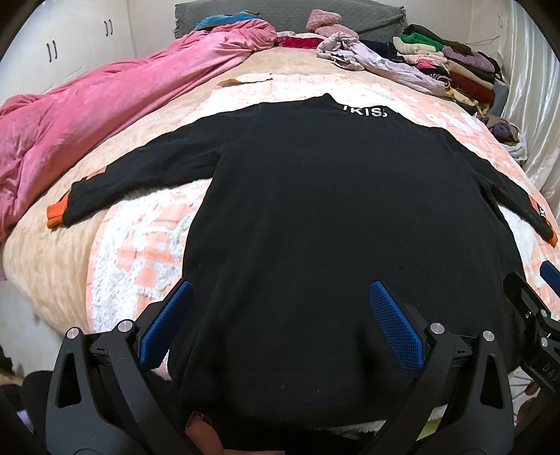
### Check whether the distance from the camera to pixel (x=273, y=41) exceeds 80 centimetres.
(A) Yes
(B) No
A

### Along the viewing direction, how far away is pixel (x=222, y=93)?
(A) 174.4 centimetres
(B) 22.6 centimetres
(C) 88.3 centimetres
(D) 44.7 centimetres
D

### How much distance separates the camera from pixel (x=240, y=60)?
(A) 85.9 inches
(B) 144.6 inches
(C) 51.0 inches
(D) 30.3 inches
D

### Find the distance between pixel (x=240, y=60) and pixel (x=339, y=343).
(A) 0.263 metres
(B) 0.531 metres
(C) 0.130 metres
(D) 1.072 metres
D

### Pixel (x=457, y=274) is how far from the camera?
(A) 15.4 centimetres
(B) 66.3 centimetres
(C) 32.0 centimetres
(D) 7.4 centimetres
A

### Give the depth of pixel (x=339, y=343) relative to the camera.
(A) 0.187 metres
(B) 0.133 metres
B

